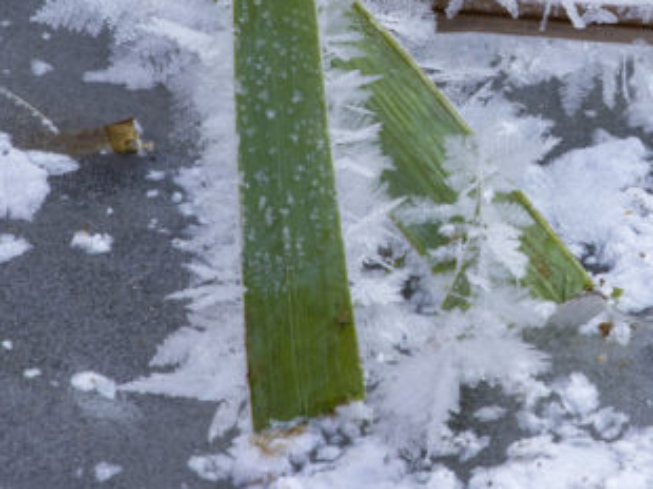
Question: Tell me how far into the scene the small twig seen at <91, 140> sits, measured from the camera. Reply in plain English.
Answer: It's 396 mm away.

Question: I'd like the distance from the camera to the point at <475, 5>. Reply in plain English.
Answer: Roughly 404 mm.

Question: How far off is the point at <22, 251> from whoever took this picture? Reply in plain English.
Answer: That's 378 mm.

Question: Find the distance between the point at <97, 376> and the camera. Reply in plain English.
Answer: I'd say 360 mm.

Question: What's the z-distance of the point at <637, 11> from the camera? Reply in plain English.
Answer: Estimated at 402 mm.

